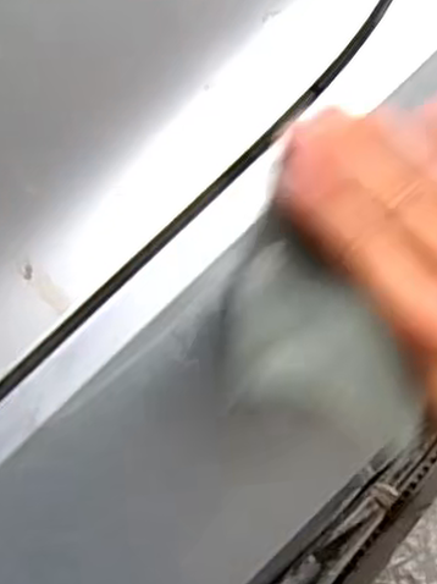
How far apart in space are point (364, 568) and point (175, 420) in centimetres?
17.1

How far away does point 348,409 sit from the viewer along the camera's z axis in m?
0.32

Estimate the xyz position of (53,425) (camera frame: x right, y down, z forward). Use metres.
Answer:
(-0.061, 0.050, 0.336)

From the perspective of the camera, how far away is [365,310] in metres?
0.33

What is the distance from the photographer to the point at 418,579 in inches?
50.65

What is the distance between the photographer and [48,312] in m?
0.34

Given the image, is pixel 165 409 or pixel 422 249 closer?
pixel 422 249

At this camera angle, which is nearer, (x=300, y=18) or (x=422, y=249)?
(x=422, y=249)

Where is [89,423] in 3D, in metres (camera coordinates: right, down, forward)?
(-0.049, 0.050, 0.346)

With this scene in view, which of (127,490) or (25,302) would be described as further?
(127,490)

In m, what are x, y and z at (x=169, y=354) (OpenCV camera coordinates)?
(-0.019, 0.025, 0.351)

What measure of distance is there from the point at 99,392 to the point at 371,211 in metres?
0.12

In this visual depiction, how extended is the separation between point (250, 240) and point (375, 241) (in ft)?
0.16

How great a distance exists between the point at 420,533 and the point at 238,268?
106.5cm

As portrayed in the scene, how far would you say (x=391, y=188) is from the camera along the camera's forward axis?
0.33 meters

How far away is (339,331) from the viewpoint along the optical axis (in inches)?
12.82

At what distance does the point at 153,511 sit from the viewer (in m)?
0.38

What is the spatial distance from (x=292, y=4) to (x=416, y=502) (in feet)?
0.90

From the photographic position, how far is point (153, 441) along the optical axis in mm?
367

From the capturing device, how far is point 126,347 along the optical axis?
0.34 meters

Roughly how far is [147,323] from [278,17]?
128 millimetres
